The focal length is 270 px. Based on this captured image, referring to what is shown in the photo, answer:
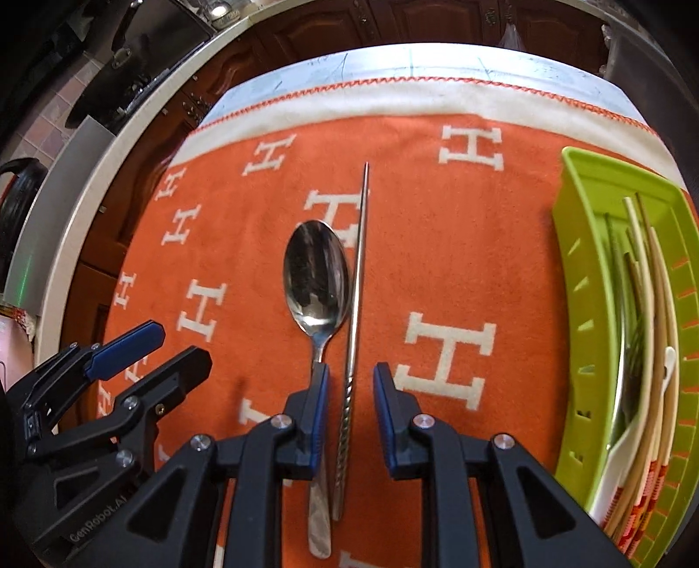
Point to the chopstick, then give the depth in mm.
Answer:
[356,306], 146 mm

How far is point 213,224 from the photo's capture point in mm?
208

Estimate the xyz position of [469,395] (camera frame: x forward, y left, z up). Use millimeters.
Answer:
(117, -58, -47)

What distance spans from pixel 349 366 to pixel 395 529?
9.9cm

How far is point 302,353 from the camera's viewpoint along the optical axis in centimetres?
14.9

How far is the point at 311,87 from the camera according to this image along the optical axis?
0.242 m

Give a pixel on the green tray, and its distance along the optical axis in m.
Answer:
[581,271], 0.094 m

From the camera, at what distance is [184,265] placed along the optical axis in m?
0.206

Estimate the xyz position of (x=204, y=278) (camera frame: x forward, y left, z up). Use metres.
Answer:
(0.192, 0.118, 0.017)

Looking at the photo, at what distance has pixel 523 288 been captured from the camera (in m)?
0.123

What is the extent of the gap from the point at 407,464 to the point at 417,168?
16.9 centimetres

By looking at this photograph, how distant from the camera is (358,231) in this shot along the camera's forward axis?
0.522 feet

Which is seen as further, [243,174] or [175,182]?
[175,182]

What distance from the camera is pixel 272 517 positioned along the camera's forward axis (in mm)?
44

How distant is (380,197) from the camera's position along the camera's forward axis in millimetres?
163

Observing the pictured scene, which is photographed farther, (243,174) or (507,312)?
(243,174)

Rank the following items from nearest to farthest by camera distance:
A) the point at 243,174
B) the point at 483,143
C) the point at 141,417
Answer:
the point at 141,417 < the point at 483,143 < the point at 243,174

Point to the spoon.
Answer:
[316, 280]

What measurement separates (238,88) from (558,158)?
0.482 m

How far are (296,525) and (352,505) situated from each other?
4.3 centimetres
